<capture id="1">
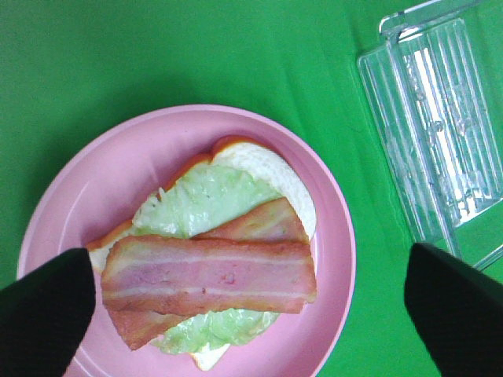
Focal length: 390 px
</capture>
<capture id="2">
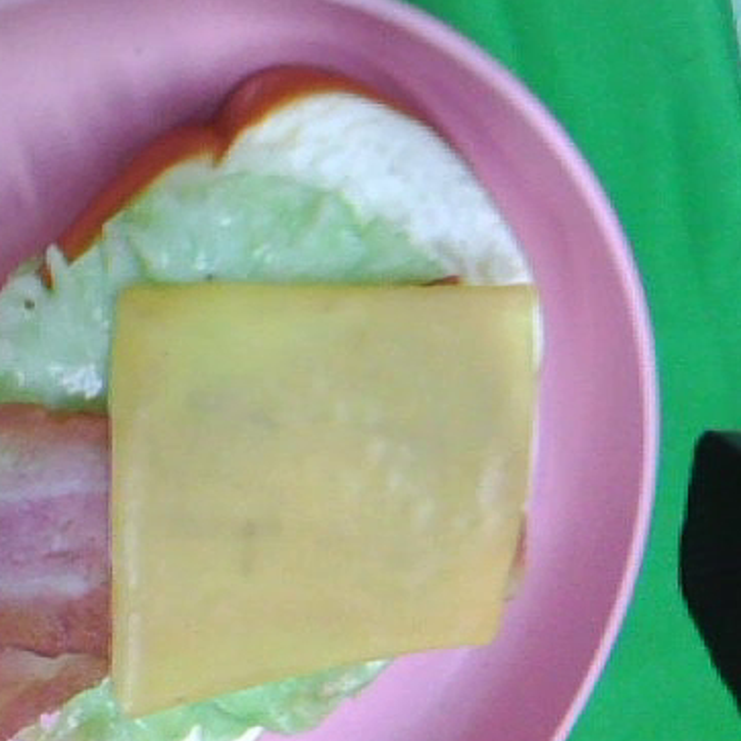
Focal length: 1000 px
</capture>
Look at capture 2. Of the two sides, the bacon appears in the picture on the left.
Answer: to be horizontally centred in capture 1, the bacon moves right.
